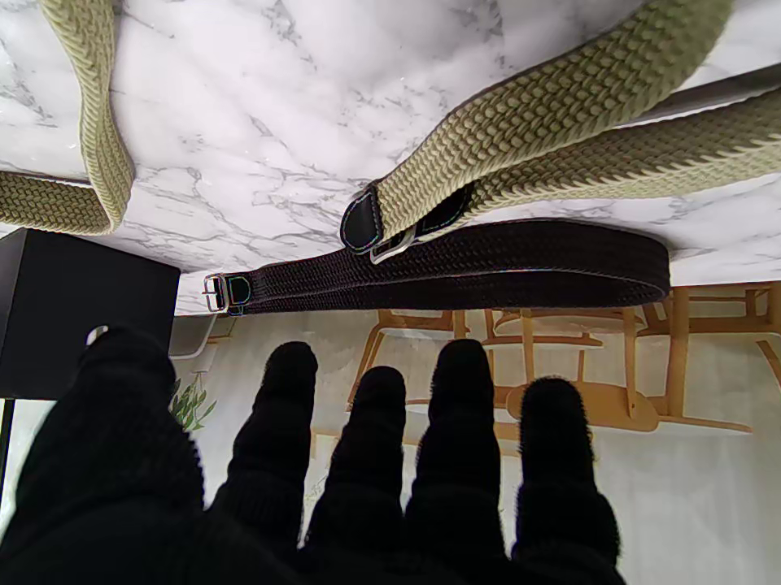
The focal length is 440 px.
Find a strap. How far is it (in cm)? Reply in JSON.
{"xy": [532, 262], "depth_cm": 27.9}
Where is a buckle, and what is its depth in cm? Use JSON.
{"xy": [399, 238], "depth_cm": 24.9}
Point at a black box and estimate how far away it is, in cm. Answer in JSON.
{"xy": [62, 285], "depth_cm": 39.3}
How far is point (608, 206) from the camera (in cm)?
25.8
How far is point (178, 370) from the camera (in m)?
0.967
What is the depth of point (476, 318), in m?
0.679
